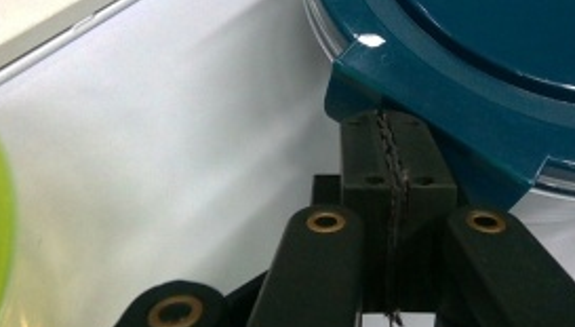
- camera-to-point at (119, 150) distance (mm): 171
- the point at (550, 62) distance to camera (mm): 92
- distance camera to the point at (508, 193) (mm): 86
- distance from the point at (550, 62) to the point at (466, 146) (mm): 29
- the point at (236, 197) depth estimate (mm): 161
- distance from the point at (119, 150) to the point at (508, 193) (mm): 134
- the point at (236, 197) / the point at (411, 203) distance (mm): 94
